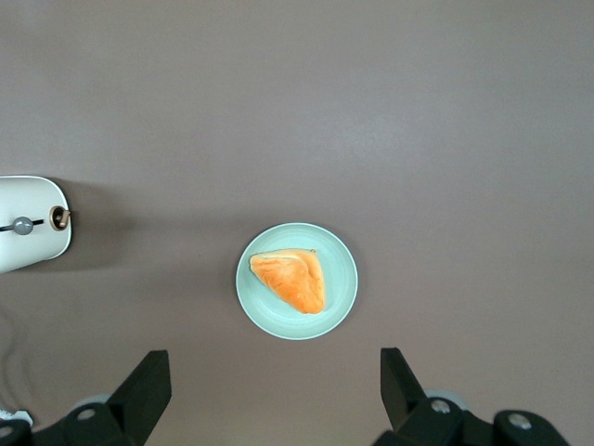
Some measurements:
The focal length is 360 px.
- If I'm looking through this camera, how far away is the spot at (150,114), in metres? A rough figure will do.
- 0.57 metres
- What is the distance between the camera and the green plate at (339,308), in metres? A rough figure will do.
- 0.60 metres
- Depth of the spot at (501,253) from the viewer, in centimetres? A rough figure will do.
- 61 centimetres
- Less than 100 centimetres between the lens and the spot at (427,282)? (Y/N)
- Y
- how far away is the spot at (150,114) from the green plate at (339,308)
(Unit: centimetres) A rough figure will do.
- 44 centimetres
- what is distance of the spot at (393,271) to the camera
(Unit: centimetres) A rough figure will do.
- 61 centimetres
